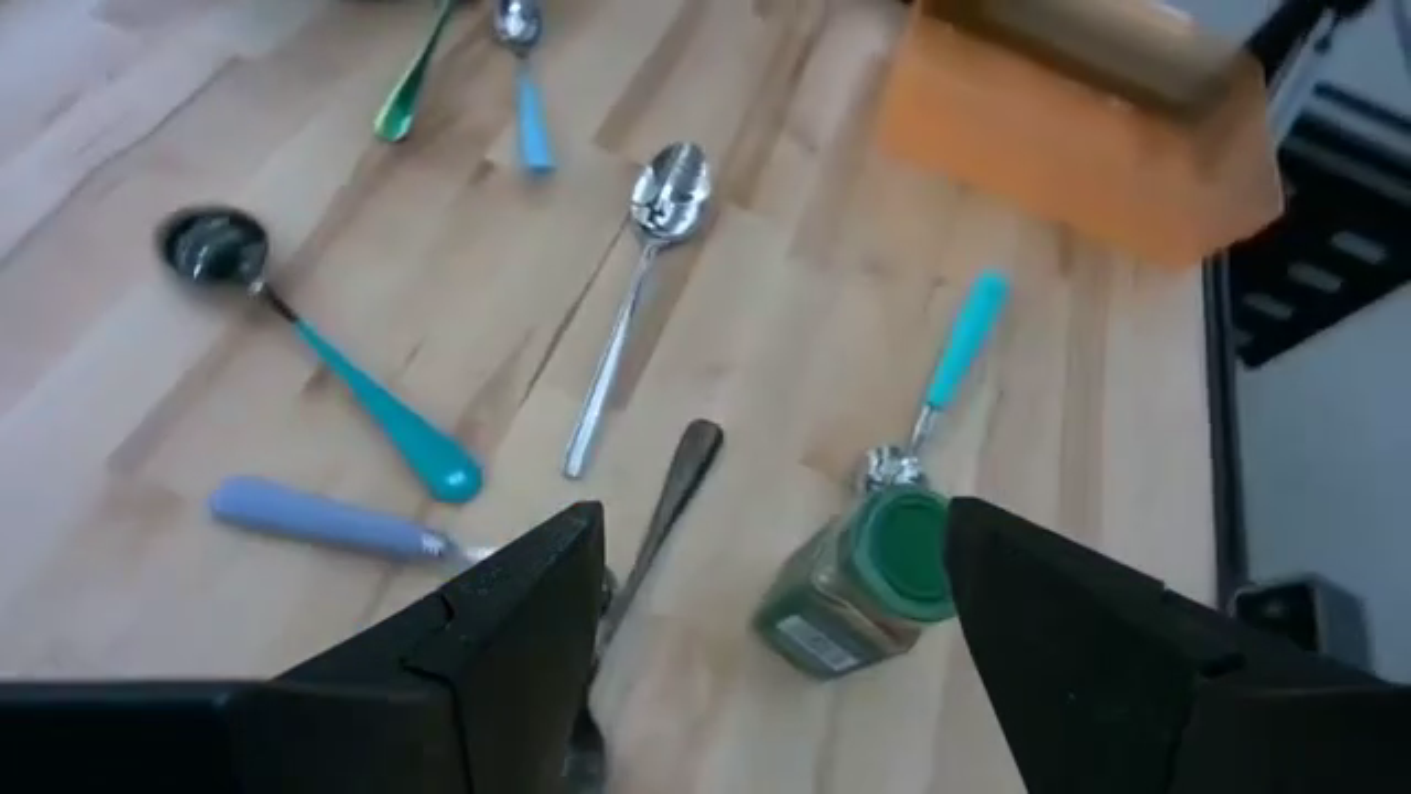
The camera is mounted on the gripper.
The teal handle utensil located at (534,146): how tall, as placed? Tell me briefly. The teal handle utensil located at (534,146) stands 17 mm high.
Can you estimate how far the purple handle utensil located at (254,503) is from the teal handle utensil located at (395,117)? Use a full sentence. The teal handle utensil located at (395,117) and the purple handle utensil located at (254,503) are 222 mm apart.
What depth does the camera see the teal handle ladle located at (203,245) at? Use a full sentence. From where the picture was taken, the teal handle ladle located at (203,245) is about 317 mm away.
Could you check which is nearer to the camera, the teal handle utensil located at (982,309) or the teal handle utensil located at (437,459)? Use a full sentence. Of the teal handle utensil located at (982,309) and the teal handle utensil located at (437,459), nearest the camera position is the teal handle utensil located at (437,459).
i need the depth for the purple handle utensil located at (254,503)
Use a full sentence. The purple handle utensil located at (254,503) is at a depth of 275 mm.
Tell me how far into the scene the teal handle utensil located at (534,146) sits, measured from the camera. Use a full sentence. The estimated depth of the teal handle utensil located at (534,146) from the camera is 385 mm.
